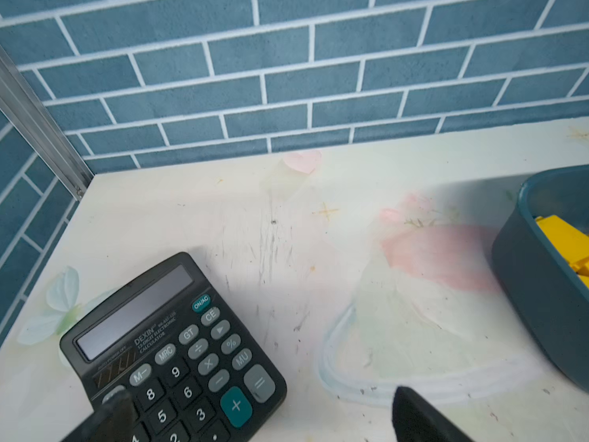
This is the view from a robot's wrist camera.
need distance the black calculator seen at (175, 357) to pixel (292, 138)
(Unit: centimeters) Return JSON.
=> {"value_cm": 31.9}
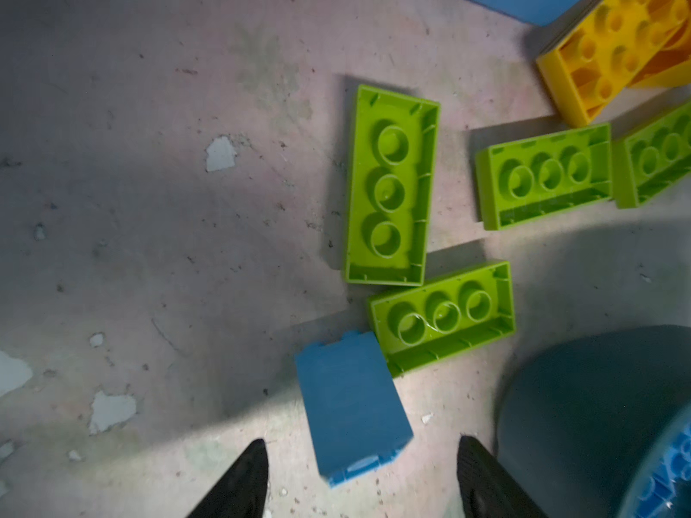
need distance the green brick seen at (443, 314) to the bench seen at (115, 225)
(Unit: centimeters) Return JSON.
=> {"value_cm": 12.5}
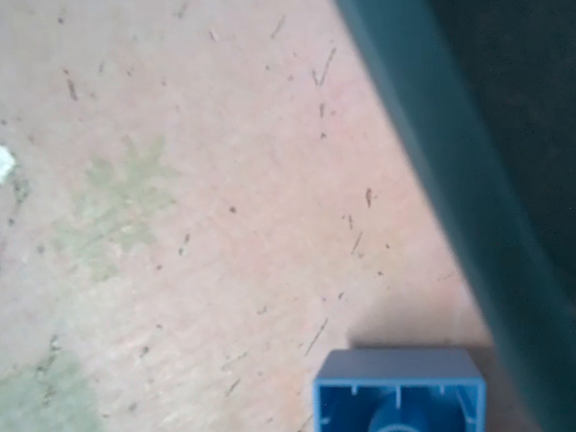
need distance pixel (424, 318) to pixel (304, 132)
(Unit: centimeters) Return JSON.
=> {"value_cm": 4.9}
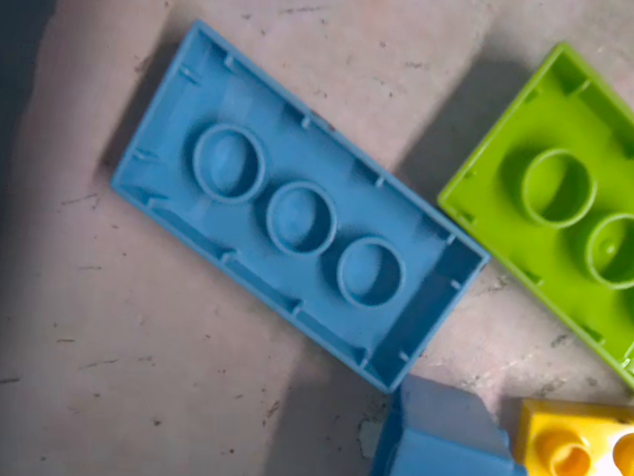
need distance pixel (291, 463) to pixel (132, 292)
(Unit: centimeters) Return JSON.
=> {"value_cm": 4.9}
